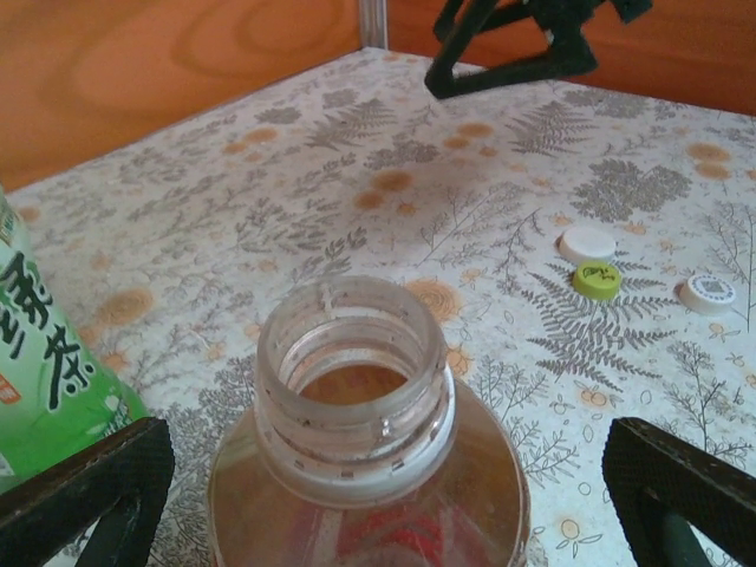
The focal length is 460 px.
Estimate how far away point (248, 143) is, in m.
0.534
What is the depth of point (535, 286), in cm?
33.2
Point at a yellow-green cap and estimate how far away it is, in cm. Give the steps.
Pixel: (597, 280)
Edge pixels: (573, 280), (620, 280)
Size in pixels = 620 - 573 = 47 px
Actual size ≈ 3.1 cm
Depth = focal length · actual size / size in pixels = 460 · 3.1 / 47 = 30.3 cm
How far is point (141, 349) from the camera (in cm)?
30.5
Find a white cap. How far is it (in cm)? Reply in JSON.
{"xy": [706, 294], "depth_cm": 29.9}
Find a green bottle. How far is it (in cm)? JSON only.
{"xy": [64, 401], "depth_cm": 18.6}
